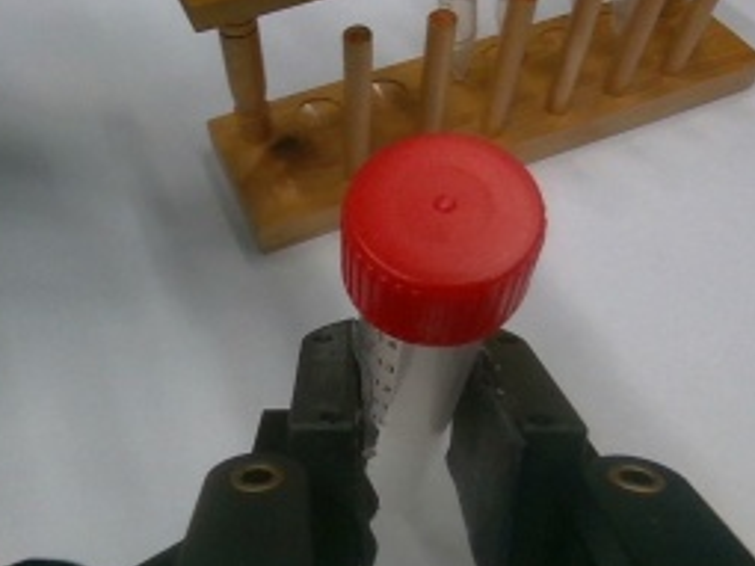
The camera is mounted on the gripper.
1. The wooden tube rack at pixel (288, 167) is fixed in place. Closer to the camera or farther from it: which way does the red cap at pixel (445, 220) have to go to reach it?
farther
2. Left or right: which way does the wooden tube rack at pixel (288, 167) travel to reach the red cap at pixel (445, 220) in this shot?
right
